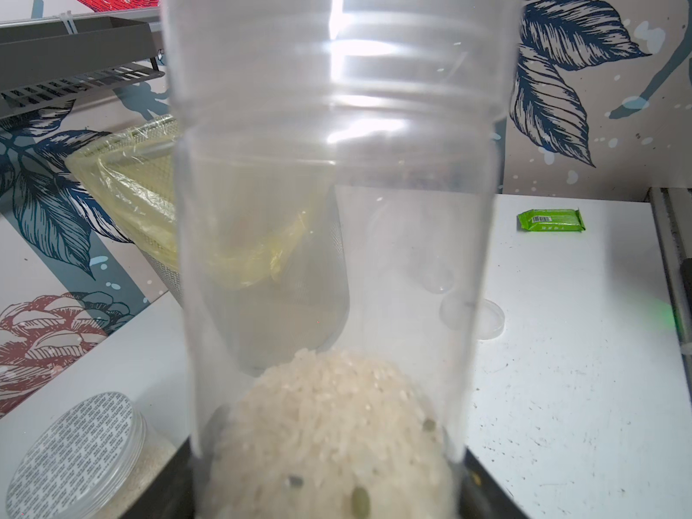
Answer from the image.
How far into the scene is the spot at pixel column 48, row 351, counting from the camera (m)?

Maybe 0.452 m.

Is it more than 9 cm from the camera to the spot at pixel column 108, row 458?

Yes

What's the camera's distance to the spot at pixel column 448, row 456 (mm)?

Maybe 80 mm.

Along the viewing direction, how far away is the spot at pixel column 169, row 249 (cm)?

22.1 cm or so.

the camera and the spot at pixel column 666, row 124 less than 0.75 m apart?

Yes

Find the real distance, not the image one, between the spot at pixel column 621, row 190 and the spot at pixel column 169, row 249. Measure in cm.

I get 72.2 cm.

